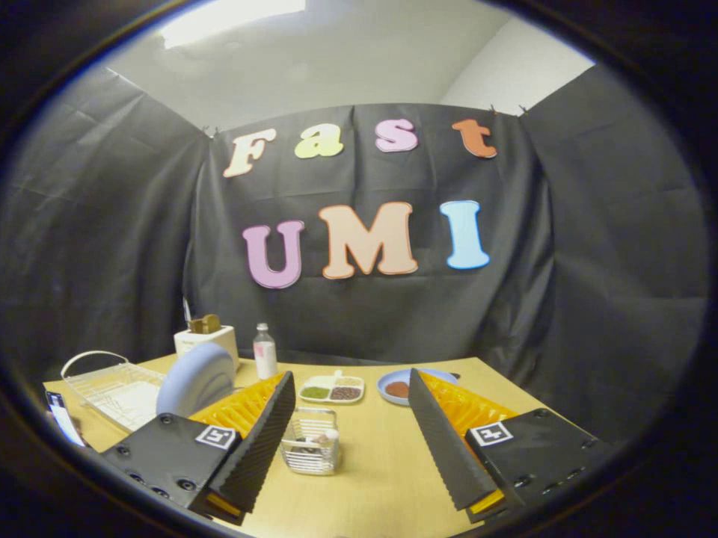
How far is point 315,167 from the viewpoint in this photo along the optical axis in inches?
41.33

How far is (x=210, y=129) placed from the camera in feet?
3.881

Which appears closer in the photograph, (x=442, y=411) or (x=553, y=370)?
(x=442, y=411)

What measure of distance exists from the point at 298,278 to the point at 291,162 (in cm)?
65.7

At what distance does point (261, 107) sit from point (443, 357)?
1999mm

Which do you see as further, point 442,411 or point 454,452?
point 442,411

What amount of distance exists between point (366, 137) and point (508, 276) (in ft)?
3.148

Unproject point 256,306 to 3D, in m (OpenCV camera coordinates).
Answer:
(-0.458, 0.191, 1.020)

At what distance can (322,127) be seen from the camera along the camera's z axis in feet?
3.553

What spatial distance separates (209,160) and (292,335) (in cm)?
121.7

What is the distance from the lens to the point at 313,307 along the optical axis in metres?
0.988

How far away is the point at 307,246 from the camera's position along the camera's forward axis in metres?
1.011

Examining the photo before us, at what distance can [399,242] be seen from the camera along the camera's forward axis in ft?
3.116

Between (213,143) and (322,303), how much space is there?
1.315 metres

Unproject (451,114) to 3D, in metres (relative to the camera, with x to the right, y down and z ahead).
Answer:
(0.485, -0.945, 0.977)

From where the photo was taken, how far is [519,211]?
0.802 m

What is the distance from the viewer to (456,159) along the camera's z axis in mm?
943

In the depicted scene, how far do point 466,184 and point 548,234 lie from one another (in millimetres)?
426

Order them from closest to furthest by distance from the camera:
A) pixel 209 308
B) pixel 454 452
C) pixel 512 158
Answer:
1. pixel 454 452
2. pixel 512 158
3. pixel 209 308

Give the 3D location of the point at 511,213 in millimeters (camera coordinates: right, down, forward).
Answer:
(609, -263, 826)

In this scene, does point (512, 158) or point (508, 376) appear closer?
point (508, 376)

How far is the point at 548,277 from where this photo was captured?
0.737 meters

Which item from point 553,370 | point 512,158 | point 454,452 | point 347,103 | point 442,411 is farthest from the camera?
point 347,103
